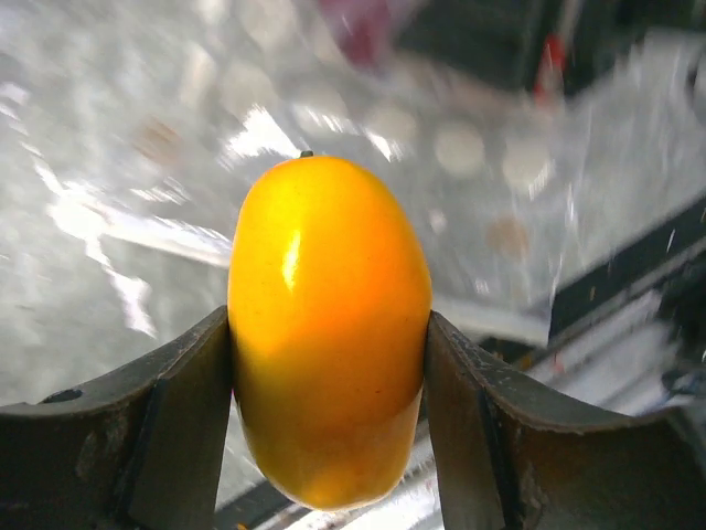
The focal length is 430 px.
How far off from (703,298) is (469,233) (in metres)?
0.14

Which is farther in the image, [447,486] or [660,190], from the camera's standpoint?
[660,190]

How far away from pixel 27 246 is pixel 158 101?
0.352 ft

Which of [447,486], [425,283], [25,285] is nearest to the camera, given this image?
[447,486]

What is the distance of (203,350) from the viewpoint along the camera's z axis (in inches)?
4.27

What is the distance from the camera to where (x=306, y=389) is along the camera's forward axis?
119 millimetres

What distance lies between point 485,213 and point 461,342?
152mm

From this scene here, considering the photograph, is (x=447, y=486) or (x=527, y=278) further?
(x=527, y=278)

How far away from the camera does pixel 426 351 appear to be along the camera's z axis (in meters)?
0.14

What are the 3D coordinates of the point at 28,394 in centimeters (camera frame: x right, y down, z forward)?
(-17.8, 7.0, 23.5)

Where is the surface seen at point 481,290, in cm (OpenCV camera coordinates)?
(7.5, 1.3, 25.0)

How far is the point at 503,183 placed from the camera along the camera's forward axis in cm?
25.0

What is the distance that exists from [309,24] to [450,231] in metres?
0.14

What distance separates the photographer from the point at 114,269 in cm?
23.7

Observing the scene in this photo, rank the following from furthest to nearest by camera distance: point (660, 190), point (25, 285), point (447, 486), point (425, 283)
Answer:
point (660, 190), point (25, 285), point (425, 283), point (447, 486)

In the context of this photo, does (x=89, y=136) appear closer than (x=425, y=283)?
No

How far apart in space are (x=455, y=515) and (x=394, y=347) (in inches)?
1.74

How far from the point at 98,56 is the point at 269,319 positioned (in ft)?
0.69

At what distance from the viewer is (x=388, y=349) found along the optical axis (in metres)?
0.12

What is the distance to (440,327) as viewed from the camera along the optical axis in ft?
0.41

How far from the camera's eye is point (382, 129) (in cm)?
24.5

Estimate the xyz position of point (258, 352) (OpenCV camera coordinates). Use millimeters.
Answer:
(-26, 24, 122)

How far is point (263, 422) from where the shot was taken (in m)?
0.13
